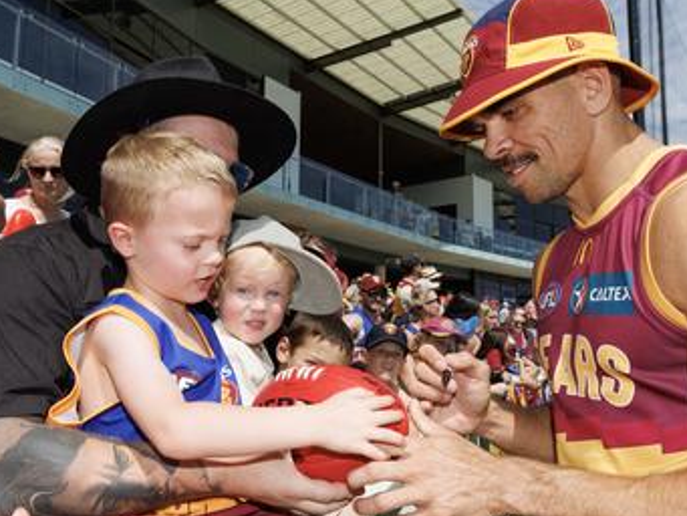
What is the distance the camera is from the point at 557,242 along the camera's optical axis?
9.01 feet

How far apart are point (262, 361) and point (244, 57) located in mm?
20742

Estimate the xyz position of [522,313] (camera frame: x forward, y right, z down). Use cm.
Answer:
(2489, 661, 205)

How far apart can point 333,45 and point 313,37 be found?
0.86 m

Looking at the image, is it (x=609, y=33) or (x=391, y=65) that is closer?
(x=609, y=33)

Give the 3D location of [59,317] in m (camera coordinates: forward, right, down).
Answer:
(2.01, -0.84, 0.18)

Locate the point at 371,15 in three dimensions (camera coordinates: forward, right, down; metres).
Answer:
(21.13, 0.87, -7.43)

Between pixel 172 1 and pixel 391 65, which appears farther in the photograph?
pixel 391 65

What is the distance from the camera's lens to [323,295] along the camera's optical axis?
3.66 metres

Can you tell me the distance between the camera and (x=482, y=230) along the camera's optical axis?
3392 centimetres

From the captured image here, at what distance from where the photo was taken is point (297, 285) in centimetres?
356

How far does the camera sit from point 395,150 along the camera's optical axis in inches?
1354

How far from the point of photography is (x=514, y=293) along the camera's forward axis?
39.4 meters

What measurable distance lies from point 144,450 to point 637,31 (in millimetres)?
11648

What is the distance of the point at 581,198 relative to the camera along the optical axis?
245 cm

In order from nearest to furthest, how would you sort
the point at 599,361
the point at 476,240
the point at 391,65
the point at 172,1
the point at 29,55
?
the point at 599,361, the point at 29,55, the point at 172,1, the point at 391,65, the point at 476,240

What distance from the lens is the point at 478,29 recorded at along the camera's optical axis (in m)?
2.44

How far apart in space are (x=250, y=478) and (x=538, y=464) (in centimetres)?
82

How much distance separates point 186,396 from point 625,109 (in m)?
1.92

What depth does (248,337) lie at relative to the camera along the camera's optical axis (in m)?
3.25

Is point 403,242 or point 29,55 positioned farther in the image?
point 403,242

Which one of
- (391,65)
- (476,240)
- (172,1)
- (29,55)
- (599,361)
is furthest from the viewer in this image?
(476,240)

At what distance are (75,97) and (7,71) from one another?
1.78m
